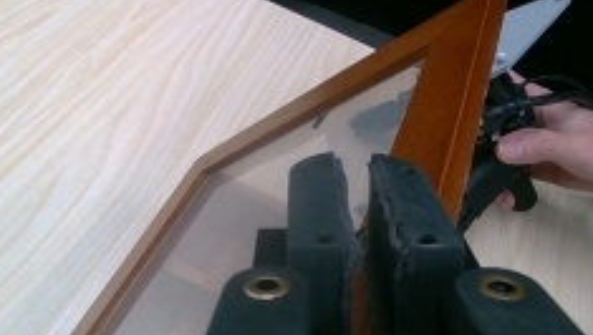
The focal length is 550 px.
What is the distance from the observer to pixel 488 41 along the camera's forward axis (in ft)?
0.58

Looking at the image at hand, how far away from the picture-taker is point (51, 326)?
300 millimetres

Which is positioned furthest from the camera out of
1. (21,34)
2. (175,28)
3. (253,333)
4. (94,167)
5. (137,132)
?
(175,28)

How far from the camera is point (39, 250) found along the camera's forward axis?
0.33 m

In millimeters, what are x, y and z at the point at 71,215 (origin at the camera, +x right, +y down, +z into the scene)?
(-142, 30, 346)

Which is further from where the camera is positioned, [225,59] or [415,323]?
[225,59]

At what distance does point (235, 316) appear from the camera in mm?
67

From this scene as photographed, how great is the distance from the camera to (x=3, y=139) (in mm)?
369

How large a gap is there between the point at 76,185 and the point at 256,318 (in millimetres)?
326

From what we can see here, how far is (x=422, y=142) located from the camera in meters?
0.16

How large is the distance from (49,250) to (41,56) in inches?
6.87

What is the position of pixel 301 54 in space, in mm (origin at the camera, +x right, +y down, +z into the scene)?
(5, -105, 508)

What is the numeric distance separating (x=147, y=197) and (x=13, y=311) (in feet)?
0.34

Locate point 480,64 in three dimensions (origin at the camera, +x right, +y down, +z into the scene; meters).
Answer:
(0.057, -0.032, 0.169)

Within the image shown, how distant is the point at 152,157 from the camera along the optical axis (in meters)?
0.39

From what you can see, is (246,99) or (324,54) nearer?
(246,99)

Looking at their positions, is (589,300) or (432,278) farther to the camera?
(589,300)

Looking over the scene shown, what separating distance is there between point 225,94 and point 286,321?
39.6 cm

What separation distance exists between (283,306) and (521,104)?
0.29 metres

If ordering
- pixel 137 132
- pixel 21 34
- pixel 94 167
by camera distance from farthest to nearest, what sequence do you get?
pixel 21 34 > pixel 137 132 > pixel 94 167

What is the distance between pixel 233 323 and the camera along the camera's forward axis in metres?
0.07

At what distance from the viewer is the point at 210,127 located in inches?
16.65

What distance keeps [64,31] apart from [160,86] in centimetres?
9.6
